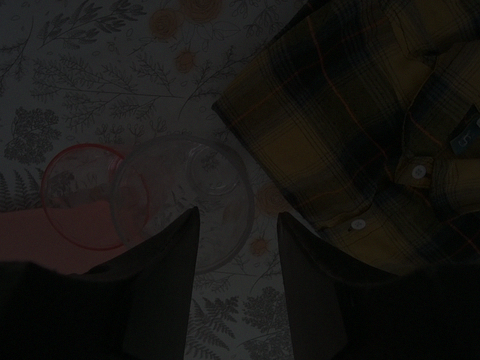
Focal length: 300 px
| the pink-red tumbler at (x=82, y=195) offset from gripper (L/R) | Left 17.0 centimetres |
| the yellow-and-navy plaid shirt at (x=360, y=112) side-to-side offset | Right 10.2 centimetres |
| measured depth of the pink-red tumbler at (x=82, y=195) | 31.5 centimetres |
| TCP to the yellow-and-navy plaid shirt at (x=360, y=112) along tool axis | 12.3 centimetres |
